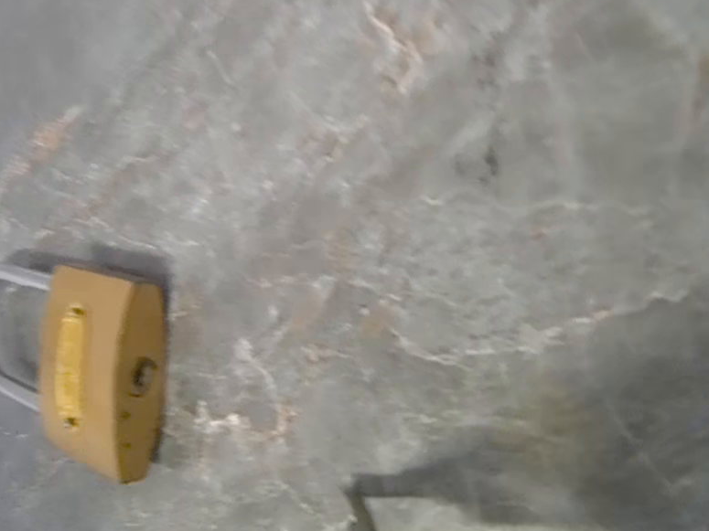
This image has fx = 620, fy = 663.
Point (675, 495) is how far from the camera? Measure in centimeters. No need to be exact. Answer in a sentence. That's 10 centimetres.
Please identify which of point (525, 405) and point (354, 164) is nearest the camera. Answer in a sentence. Point (525, 405) is closer.
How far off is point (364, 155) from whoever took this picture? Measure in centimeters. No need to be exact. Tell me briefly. Approximately 14 centimetres.
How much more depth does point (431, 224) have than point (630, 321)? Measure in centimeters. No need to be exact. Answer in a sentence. My estimate is 3 centimetres.
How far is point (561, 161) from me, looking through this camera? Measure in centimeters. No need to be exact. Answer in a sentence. That's 12 centimetres.
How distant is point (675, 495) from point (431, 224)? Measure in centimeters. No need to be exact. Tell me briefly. 7 centimetres or so.
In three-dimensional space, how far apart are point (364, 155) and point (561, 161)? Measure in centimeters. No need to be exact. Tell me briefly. Looks like 5 centimetres.
